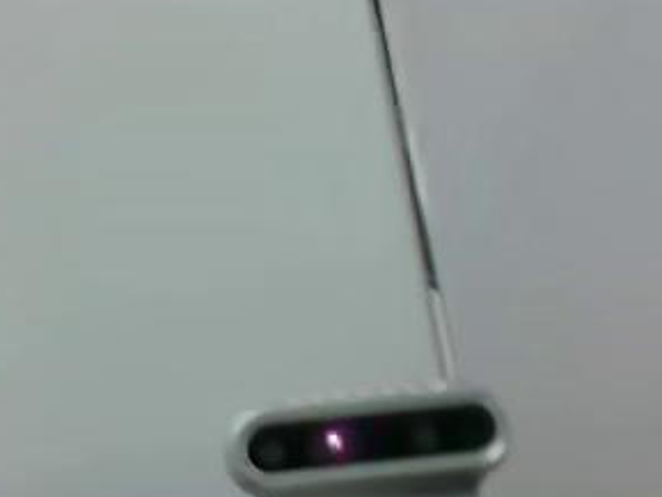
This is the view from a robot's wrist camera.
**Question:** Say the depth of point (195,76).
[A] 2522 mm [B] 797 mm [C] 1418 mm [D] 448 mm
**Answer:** [B] 797 mm

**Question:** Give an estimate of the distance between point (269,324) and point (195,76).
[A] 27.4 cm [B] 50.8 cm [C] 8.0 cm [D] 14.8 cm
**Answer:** [D] 14.8 cm

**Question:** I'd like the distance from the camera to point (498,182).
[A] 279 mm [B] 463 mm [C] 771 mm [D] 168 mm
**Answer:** [C] 771 mm

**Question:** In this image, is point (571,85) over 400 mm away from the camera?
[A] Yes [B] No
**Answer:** [A] Yes

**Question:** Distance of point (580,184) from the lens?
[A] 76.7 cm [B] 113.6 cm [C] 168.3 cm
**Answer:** [A] 76.7 cm

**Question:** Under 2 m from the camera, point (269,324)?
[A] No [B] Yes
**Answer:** [B] Yes

